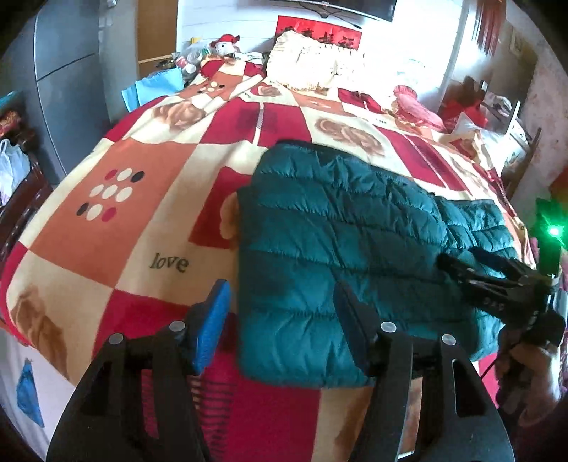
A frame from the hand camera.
The camera depth at the point at x=290, y=217 is 7 inches.
The camera depth at the point at x=415, y=80 is 36 inches.
The camera depth at the point at x=120, y=312 is 8 inches.
The camera depth at the point at x=400, y=224 is 7 inches.
The camera depth at the point at x=311, y=78 is 35 inches.
